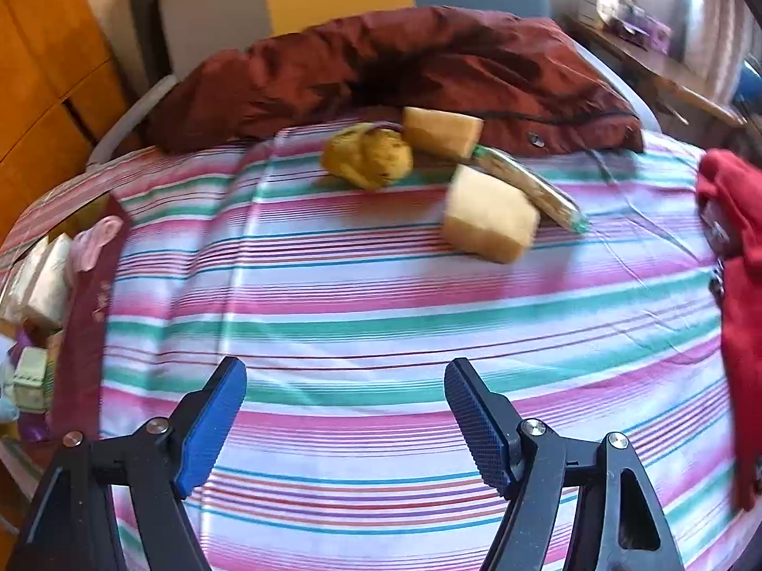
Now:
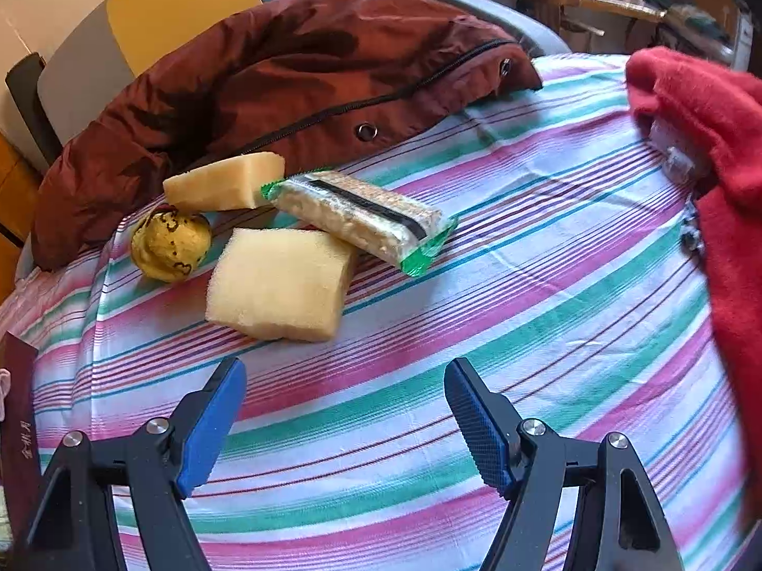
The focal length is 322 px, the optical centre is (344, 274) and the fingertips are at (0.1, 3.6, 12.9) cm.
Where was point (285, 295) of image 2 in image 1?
[505, 219]
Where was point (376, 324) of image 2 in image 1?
[537, 263]
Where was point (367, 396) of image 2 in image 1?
[532, 305]
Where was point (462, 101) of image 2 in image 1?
[597, 144]
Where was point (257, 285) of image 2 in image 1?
[486, 206]
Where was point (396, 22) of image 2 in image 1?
[568, 72]
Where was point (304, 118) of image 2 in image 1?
[497, 110]
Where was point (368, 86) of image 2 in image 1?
[538, 108]
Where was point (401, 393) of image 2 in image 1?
[553, 308]
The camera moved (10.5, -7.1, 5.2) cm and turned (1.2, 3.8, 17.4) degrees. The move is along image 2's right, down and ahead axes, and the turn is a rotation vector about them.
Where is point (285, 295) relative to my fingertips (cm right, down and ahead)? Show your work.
Same point in image 1: (505, 219)
Lens distortion: too large to triangulate
Depth by eye ≈ 14.6 cm
Right of the camera = (x - centre x) × depth / focal length = (285 - 344) × 14.6 / 322 = -2.7 cm
Down from the camera = (y - centre y) × depth / focal length = (295 - 274) × 14.6 / 322 = 1.0 cm
Offset = (right, down, depth) - fingertips = (-2.7, 1.0, 14.6) - (0.1, 3.6, 12.9) = (-2.8, -2.6, 1.7) cm
Between the fingers? no
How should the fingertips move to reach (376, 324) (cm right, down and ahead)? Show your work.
Same point in image 1: (537, 263)
Lens distortion: too large to triangulate
Depth by eye ≈ 16.4 cm
Right of the camera = (x - centre x) × depth / focal length = (376 - 344) × 16.4 / 322 = 1.6 cm
Down from the camera = (y - centre y) × depth / focal length = (324 - 274) × 16.4 / 322 = 2.5 cm
Offset = (right, down, depth) - fingertips = (1.6, 2.5, 16.4) - (0.1, 3.6, 12.9) = (1.5, -1.1, 3.5) cm
Between the fingers? no
